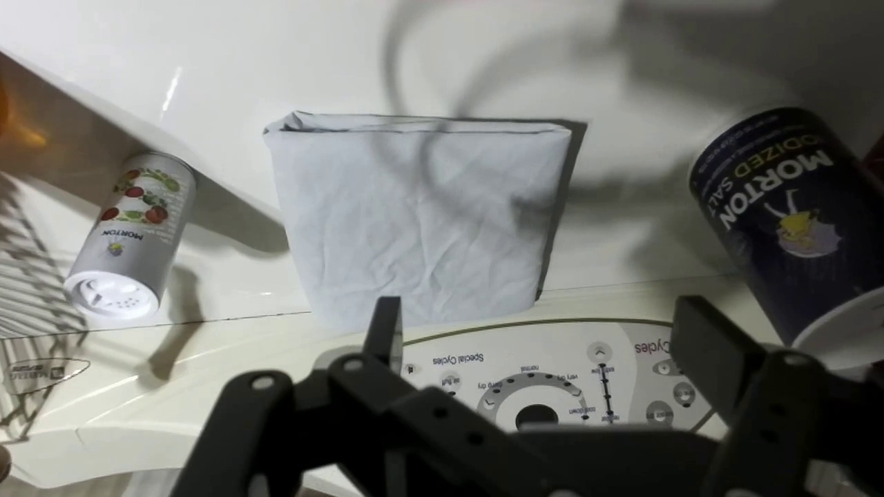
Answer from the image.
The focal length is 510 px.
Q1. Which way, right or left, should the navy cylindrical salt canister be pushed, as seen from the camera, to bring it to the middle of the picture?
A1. Left

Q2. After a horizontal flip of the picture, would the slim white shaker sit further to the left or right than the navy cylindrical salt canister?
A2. Right

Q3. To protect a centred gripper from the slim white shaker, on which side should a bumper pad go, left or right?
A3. Left

